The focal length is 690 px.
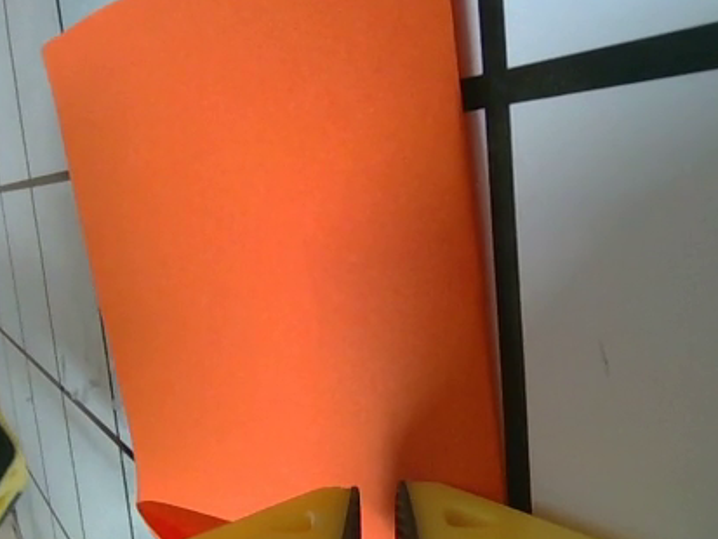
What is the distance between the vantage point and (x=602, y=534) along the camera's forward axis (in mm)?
76

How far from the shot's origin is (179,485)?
141mm

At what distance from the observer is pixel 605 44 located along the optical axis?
6.7 centimetres

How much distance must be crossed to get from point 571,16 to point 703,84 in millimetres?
16

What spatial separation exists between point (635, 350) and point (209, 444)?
0.281 feet

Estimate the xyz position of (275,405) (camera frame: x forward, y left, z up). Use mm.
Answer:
(113, 14, -22)

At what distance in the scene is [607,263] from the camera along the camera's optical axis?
0.071m

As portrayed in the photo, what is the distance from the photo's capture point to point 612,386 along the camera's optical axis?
0.072 meters

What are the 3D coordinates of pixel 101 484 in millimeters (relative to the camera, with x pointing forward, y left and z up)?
(295, 110, -92)

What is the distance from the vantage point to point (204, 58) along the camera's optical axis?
107mm

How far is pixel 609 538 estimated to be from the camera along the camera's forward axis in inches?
2.98

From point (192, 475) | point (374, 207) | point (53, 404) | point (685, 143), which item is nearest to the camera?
point (685, 143)

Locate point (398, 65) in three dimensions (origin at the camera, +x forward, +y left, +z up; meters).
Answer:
(0.084, -0.005, 0.025)

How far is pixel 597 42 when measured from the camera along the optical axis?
68 millimetres

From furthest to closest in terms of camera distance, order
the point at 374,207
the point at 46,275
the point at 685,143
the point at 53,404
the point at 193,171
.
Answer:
the point at 53,404 > the point at 46,275 > the point at 193,171 > the point at 374,207 > the point at 685,143

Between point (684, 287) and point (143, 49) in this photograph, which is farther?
point (143, 49)

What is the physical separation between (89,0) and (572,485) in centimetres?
19.3

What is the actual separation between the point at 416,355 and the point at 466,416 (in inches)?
0.40

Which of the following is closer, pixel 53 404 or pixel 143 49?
pixel 143 49

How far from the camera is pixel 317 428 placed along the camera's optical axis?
107 mm

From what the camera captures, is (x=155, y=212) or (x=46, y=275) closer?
(x=155, y=212)

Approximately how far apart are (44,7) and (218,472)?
20.2cm

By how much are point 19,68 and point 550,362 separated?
30.1cm
